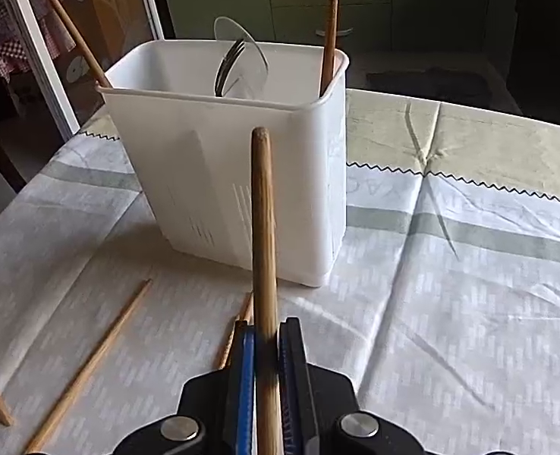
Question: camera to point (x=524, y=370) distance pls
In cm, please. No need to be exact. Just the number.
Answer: 27

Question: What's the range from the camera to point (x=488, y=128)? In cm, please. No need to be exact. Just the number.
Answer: 44

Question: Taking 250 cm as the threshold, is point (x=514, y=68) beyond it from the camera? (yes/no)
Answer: No

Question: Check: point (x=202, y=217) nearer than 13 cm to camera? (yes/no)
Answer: No

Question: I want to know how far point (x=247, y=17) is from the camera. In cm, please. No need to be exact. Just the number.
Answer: 171

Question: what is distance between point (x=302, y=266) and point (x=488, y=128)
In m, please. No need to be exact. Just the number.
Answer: 0.26

